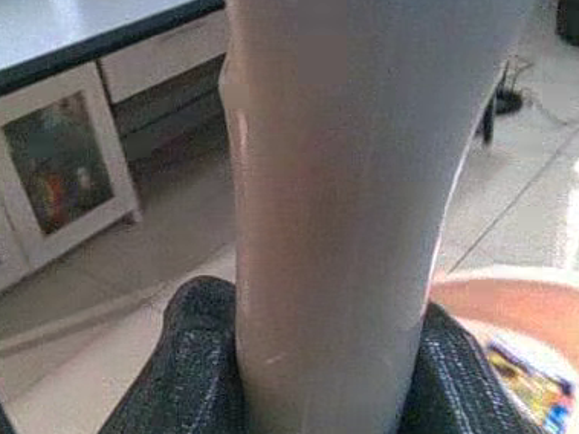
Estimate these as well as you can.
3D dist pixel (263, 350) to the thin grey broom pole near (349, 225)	0.7 inches
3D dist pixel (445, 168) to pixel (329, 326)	0.7 inches
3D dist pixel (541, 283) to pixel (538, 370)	2.8 inches
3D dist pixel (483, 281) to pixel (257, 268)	19.6 inches
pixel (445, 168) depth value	2.3 inches
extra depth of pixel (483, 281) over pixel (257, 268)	18.4 inches
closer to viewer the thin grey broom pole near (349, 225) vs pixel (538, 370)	the thin grey broom pole near (349, 225)
